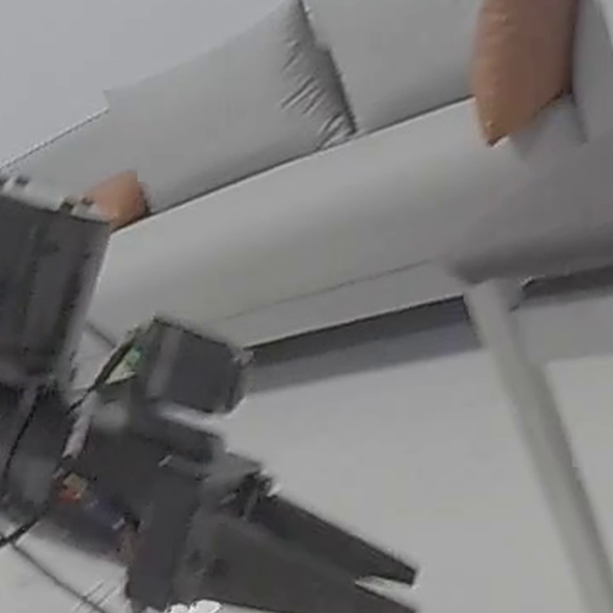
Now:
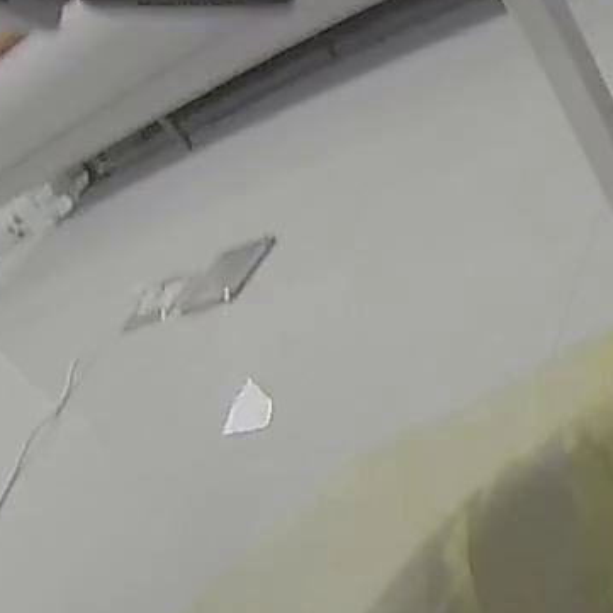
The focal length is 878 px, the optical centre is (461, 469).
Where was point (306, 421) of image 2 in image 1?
out of view
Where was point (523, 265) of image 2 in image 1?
out of view
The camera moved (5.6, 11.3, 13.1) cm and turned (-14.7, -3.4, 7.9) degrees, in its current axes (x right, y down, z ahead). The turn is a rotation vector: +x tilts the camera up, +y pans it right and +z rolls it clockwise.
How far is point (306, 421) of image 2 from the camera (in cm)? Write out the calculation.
Match in image 1: out of view, so can't triangulate
Depth ≈ 80.3 cm
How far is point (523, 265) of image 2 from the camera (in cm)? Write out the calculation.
Match in image 1: out of view, so can't triangulate
Depth ≈ 79.7 cm
